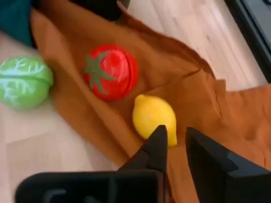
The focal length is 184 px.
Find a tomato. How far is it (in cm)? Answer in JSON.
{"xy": [111, 71], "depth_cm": 17.0}
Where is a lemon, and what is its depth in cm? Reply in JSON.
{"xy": [153, 115], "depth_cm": 17.8}
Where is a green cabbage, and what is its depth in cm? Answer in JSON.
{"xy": [21, 81], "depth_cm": 16.4}
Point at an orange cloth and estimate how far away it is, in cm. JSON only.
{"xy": [242, 112], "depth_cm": 24.1}
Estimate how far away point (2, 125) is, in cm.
18.6
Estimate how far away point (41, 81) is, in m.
0.175
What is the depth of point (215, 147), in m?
0.078
